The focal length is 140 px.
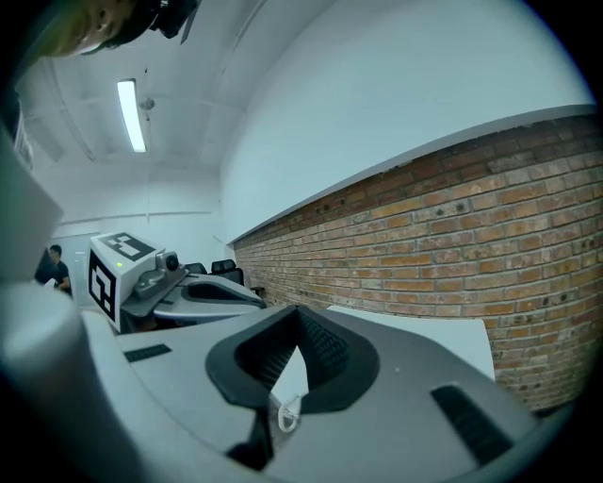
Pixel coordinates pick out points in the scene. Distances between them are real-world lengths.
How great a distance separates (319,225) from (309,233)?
0.12 m

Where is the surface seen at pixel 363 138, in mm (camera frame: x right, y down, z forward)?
(266, -417, 499)

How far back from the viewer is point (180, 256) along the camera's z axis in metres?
2.21

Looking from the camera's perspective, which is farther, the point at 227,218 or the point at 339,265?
the point at 227,218

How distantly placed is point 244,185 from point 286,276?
116.5 cm

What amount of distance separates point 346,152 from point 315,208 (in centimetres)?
43.6

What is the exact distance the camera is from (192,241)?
2.39m

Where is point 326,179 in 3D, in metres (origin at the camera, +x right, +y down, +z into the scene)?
(0.133, -0.289, 0.676)

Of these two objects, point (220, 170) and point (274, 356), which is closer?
point (274, 356)

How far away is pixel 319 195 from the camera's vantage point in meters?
0.78

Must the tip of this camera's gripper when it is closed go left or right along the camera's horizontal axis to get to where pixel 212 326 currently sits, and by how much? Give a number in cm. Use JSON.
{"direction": "left", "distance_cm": 3.8}

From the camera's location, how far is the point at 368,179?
2.114ft

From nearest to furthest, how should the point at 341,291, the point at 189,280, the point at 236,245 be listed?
the point at 189,280 → the point at 341,291 → the point at 236,245

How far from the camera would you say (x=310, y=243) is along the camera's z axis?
101.5 cm

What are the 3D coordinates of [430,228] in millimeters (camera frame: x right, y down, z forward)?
(529, -35, 459)

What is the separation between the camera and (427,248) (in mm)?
471

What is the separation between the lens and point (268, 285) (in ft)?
5.31

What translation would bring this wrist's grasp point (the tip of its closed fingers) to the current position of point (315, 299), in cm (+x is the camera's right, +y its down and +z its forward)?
(12.2, 41.4, 90.9)

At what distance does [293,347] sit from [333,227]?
800 mm

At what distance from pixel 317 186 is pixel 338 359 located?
749 millimetres

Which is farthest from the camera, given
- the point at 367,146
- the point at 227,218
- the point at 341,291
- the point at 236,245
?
the point at 236,245

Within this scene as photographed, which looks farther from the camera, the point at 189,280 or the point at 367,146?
the point at 367,146

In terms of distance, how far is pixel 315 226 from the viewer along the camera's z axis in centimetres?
96.6

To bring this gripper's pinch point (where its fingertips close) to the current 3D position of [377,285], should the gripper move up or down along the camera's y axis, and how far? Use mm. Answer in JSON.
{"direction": "down", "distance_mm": 191}

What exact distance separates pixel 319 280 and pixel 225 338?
3.173 ft

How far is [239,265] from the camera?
2508mm

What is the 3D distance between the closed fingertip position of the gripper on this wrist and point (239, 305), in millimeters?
54
